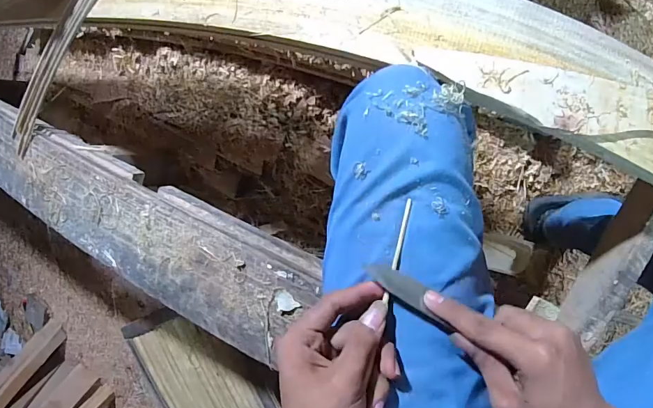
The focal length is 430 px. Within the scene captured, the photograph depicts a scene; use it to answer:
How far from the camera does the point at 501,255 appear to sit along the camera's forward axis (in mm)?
808

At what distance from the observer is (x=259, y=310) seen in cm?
50.1

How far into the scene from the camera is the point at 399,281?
304 millimetres

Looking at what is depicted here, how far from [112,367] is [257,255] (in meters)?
1.179

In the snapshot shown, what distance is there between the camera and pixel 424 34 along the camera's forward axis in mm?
397

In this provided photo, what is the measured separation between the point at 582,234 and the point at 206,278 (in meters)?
0.623

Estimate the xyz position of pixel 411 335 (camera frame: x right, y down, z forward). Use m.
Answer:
(0.063, 0.098, 0.305)

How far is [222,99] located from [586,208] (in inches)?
30.53

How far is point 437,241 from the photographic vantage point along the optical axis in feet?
1.026

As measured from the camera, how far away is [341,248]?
1.122ft

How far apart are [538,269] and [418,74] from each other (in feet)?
2.033

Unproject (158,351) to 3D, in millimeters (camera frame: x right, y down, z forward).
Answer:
(-391, 310, 878)

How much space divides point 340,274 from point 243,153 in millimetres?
641

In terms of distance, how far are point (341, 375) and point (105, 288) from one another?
1.327 m

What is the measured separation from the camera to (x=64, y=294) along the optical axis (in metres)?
1.428

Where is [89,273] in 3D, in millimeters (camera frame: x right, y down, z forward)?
(-862, 198, 1362)

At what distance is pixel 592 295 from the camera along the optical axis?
0.450 m

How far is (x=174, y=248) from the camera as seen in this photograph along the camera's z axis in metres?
0.541
